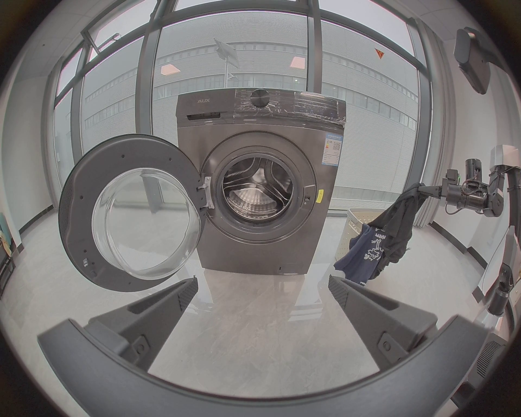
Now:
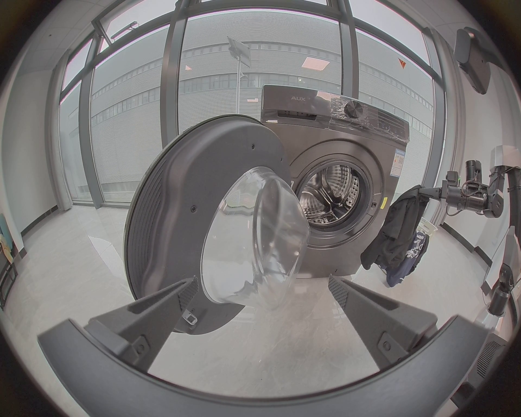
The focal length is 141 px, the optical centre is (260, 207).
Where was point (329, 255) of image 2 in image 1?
[266, 250]
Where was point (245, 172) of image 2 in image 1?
[120, 174]
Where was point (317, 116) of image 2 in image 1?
[221, 113]
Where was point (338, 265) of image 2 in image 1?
[282, 263]
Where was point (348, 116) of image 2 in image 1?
[254, 106]
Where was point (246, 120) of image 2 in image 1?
[120, 140]
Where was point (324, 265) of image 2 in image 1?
[265, 261]
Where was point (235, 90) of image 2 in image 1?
hidden
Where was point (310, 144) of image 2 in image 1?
[219, 140]
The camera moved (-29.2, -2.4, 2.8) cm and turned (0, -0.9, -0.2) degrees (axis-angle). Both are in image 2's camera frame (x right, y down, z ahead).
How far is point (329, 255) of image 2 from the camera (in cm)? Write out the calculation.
Match in image 1: (266, 250)
Lens distortion: too large to triangulate
Estimated depth ≈ 61.1 cm
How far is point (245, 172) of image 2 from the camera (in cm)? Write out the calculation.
Match in image 1: (120, 174)
Lens distortion: too large to triangulate
Estimated depth ≈ 20.8 cm
